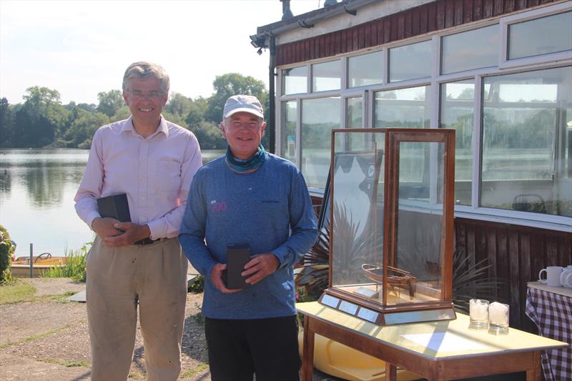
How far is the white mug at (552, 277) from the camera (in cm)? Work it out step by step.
Endpoints: (538, 274), (561, 274)
Real size ≈ 16.0 cm
Apparent size = 561 − 538 = 23 px
Focal length ≈ 640 px
Depth = focal length × real size / apparent size = 640 × 16.0 / 23 = 445.2 cm
